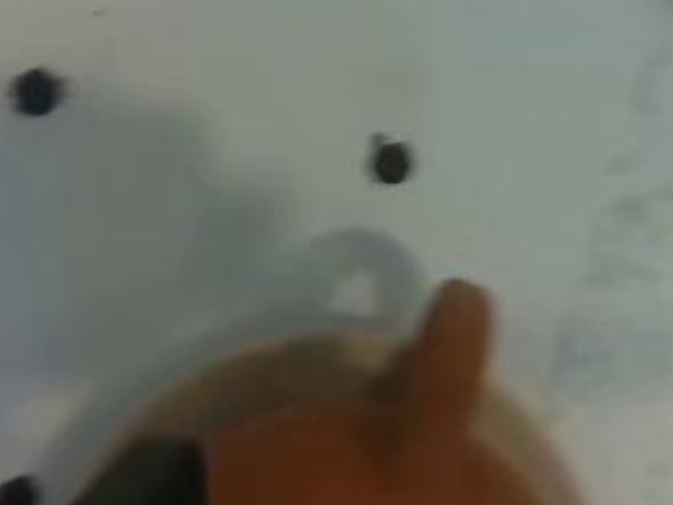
How far is pixel (578,173) from where the picture was taken? [inches] Digits only.
10.8
Check whether the distance from the camera to pixel (162,426) is below 25 inches.
yes
Less than 20 inches from the camera: is that where pixel (109,127) is?
yes
How far into the scene is pixel (261,442), counting from the camera? [inches] Digits only.
10.1
What's the distance from my viewpoint to pixel (232,10)? [inches] Digits only.
11.0
Say the depth of pixel (41,501). [inches] Digits only.
11.3
Estimate how far from the lens pixel (626,130) is. [inches] Digits only.
10.8
